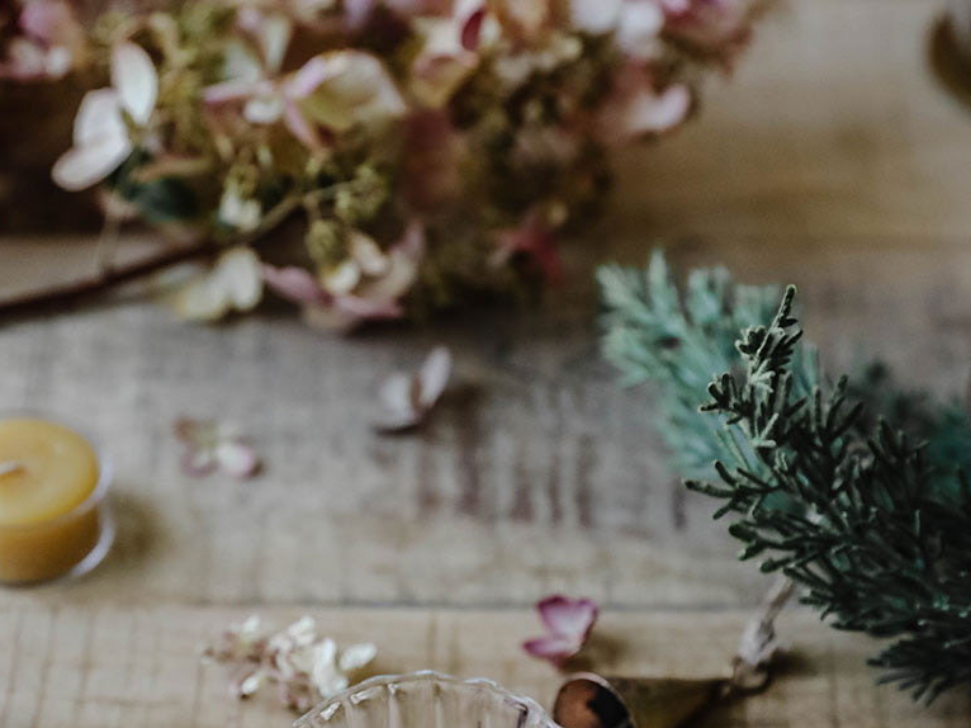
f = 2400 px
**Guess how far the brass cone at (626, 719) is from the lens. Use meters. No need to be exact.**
Approximately 0.51 meters

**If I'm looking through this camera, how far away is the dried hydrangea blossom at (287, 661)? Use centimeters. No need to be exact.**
Approximately 52 centimeters

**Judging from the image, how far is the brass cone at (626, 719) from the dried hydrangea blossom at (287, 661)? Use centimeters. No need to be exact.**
Approximately 7 centimeters

